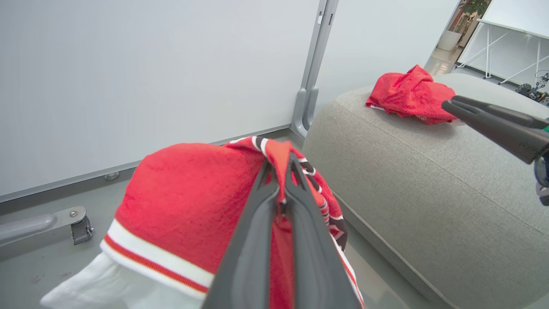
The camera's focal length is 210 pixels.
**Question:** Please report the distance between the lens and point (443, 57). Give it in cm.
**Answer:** Somewhere near 371.1 cm.

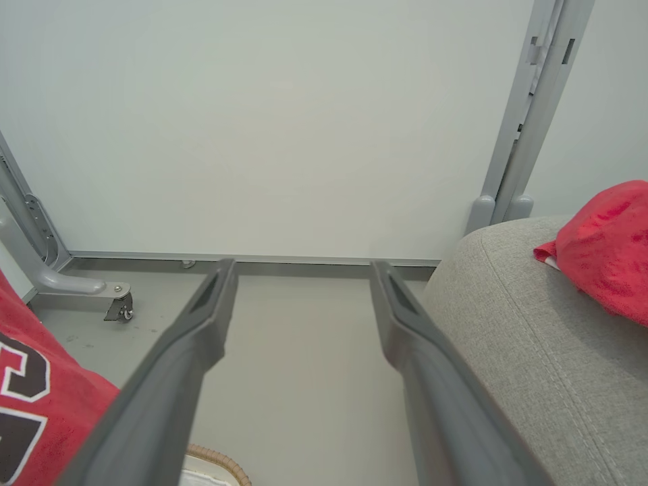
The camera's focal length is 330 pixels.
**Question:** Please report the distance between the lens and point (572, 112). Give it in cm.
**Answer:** Somewhere near 56.3 cm.

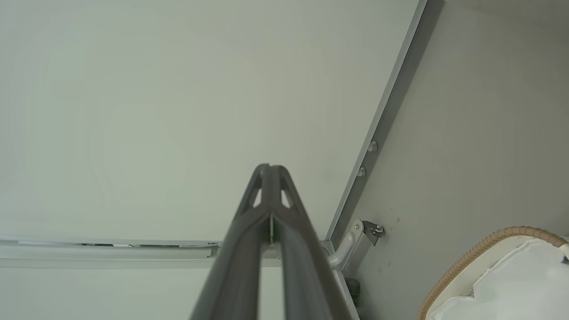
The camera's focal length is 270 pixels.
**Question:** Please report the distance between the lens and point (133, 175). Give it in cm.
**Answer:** Somewhere near 70.2 cm.

